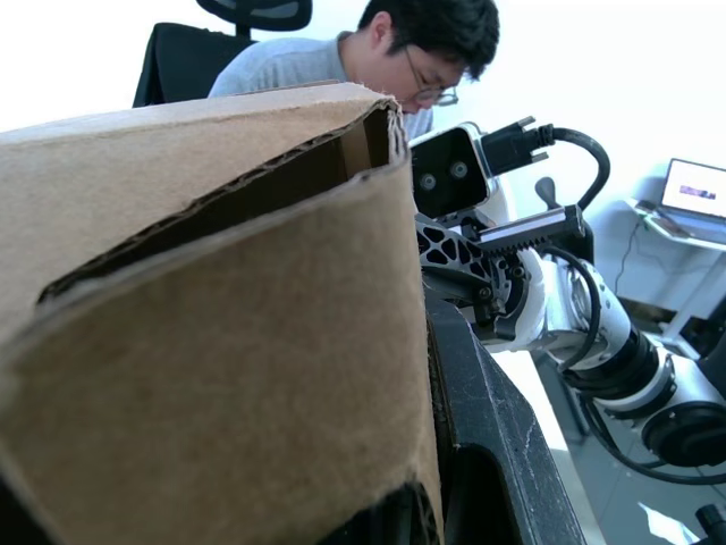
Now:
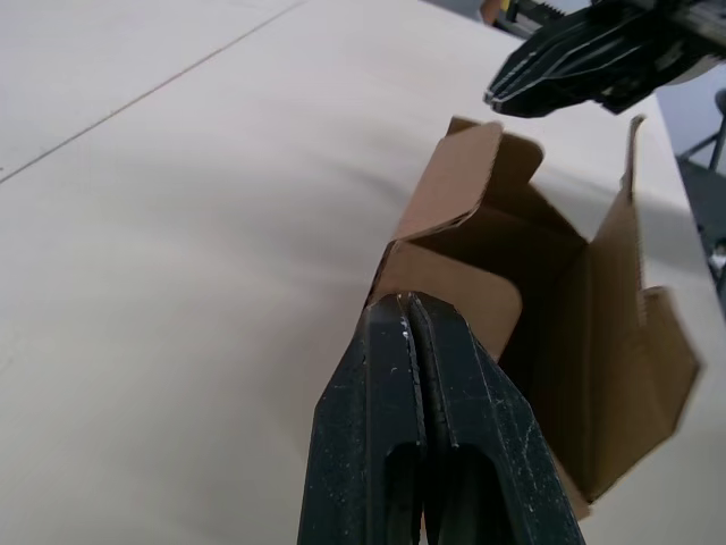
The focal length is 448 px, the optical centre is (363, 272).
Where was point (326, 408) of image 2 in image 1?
on the gripper
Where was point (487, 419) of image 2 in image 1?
on the gripper
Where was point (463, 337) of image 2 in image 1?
on the gripper
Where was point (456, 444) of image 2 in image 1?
on the gripper
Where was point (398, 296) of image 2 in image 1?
on the gripper
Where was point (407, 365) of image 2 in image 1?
on the gripper
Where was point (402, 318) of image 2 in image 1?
on the gripper
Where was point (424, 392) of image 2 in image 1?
on the gripper
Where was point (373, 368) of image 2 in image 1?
on the gripper
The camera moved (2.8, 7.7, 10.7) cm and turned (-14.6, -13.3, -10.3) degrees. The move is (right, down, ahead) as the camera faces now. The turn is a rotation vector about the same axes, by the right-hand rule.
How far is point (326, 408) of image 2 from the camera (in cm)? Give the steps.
In image 1: it moves with the camera, so can't triangulate
Estimated depth: about 6.3 cm
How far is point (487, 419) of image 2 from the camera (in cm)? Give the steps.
In image 1: it moves with the camera, so can't triangulate
Estimated depth: about 5.9 cm
